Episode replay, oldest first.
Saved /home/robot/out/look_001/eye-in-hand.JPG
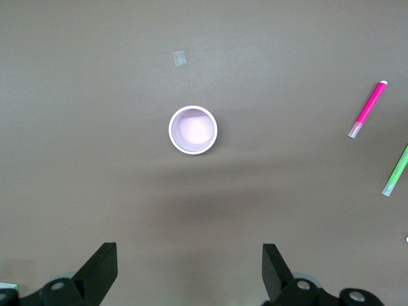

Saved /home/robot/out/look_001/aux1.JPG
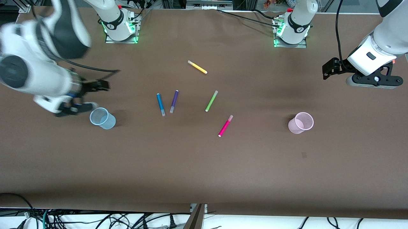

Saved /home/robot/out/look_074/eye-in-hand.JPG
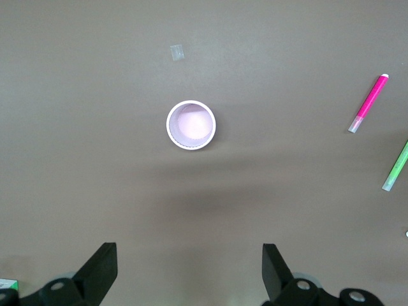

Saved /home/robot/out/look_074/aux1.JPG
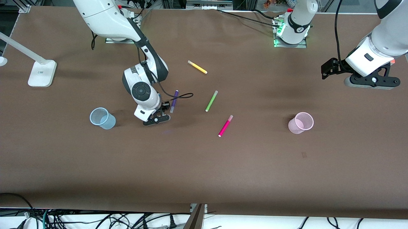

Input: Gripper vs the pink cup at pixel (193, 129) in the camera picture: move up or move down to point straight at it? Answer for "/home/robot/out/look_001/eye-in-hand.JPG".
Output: Up
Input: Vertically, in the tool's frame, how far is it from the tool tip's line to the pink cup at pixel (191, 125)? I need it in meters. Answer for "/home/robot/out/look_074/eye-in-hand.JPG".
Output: Up 0.095 metres
